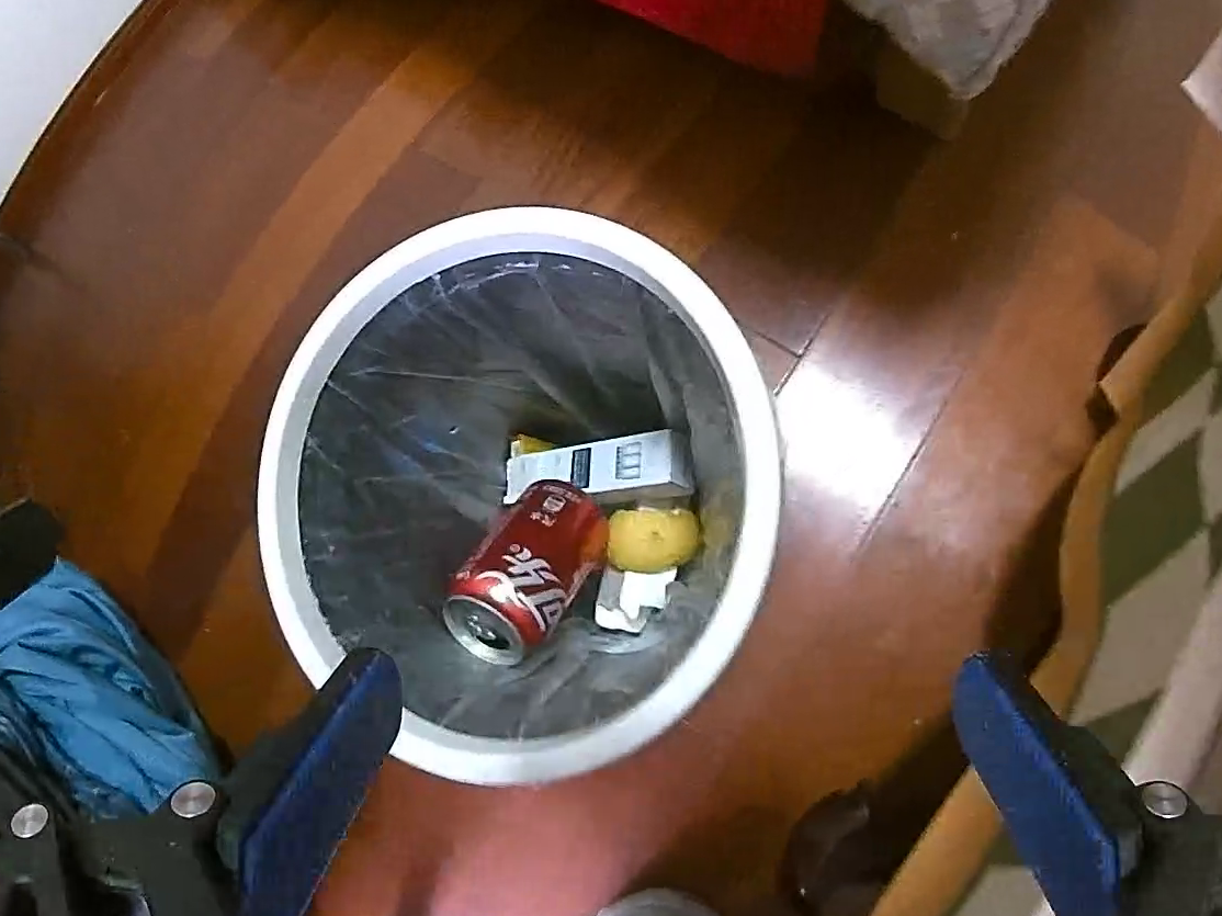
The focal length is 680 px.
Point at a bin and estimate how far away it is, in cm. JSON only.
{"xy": [518, 760], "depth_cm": 24.7}
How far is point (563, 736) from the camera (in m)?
0.26
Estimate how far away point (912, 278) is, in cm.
53.5
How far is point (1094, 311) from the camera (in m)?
0.51
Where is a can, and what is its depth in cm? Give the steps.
Pixel: (529, 568)
Edges: (483, 539), (570, 605)
Span in pixels = √((570 − 483)² + (605 − 539)²) = 109 px
Physical span ≈ 6.2 cm
Depth = focal length × physical span / span in pixels = 680 × 6.2 / 109 = 38.7 cm
